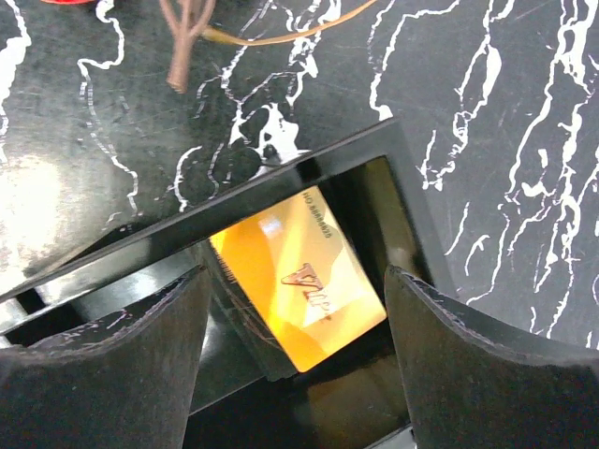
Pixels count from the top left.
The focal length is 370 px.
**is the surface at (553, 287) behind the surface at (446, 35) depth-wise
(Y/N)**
Y

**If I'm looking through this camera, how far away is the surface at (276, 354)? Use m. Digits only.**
0.184

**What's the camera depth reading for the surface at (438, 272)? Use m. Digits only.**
0.132

